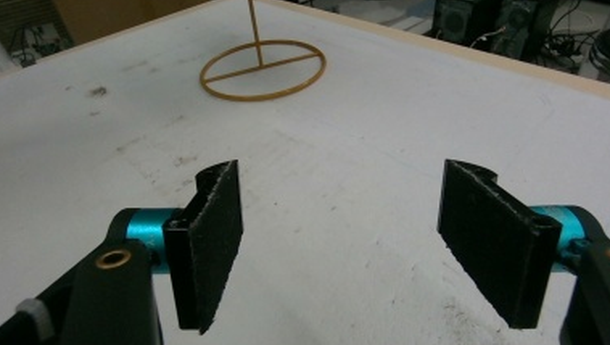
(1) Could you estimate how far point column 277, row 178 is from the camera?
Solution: It's about 0.289 meters away.
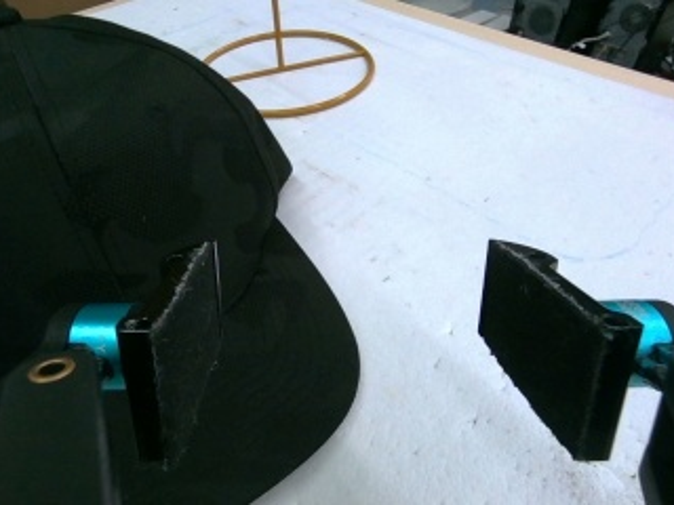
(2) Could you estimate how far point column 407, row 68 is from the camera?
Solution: It's about 0.398 meters away.
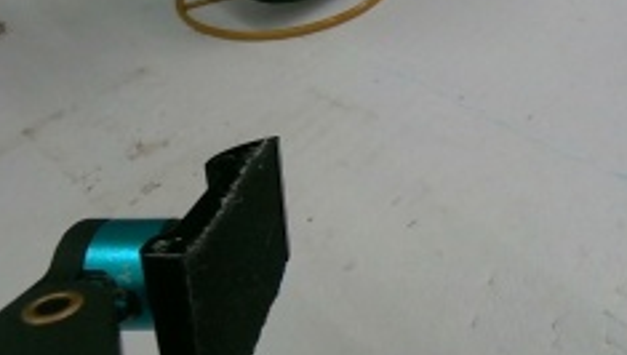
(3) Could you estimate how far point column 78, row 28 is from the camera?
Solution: It's about 0.423 meters away.
